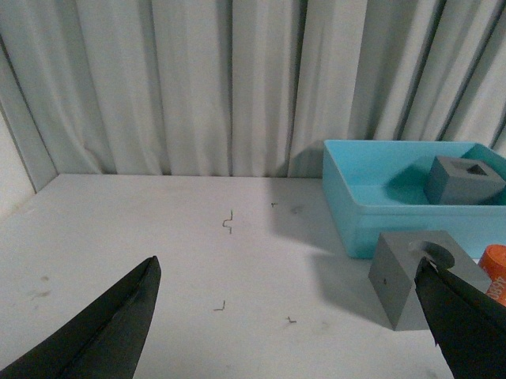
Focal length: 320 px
> what in-plane offset gets the end effector aligned with the orange cylinder in the wrist cam view
Answer in m. No need to be exact.
Right: 0.27 m, down: 0.18 m.
> The orange cylinder — how far ahead of the fingertips along the approach axis? Answer in m. No need to be exact.
About 0.20 m.
